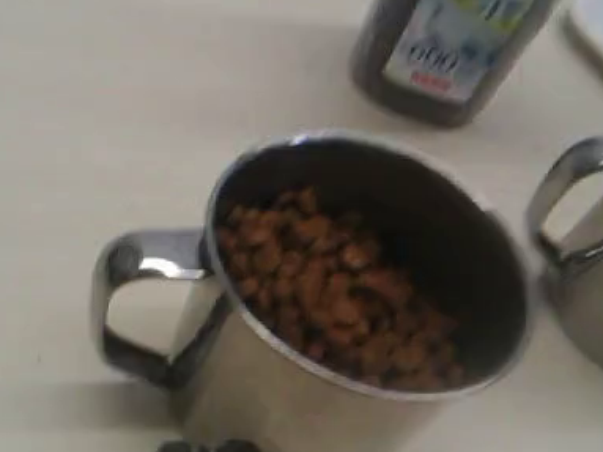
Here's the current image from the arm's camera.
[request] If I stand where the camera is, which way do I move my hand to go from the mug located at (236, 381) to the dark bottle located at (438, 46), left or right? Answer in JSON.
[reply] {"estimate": "right"}
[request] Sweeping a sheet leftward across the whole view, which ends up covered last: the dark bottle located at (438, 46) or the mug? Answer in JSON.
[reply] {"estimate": "the mug"}
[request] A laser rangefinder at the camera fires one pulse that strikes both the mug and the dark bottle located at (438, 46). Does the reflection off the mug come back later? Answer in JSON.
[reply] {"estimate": "no"}
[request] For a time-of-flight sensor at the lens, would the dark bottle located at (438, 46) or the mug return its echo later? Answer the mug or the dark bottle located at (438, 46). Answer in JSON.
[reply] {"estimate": "the dark bottle"}
